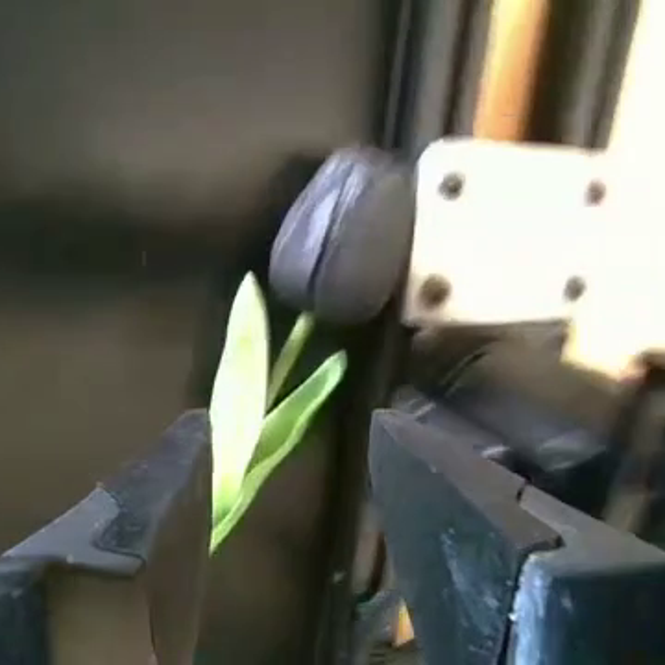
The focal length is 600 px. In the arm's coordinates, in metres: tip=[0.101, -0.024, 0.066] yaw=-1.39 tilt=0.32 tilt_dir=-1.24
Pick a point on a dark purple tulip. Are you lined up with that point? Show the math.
Dark purple tulip: at (338, 233)
Where the gripper would land: (205, 322)
Offset right in the picture ≈ 0.030 m
Offset up in the picture ≈ 0.027 m
Picture right, in the arm's axes = (cos(yaw), sin(yaw)) = (cos(-1.39), sin(-1.39)) = (0.180, -0.984)
Picture up, in the arm's axes = (-sin(yaw), cos(yaw)) = (0.984, 0.180)
Move = offset right * picture right + offset up * picture up = 0.030 * (0.180, -0.984) + 0.027 * (0.984, 0.180) = (0.032, -0.025) m
Target = tip + move = (0.101, -0.024) + (0.032, -0.025) = (0.133, -0.049) m
Distance to move = sqrt(0.032^2 + (-0.025)^2) = 0.041 m
Lined up (within 0.02 m)? 0.041 >= 0.02, so no
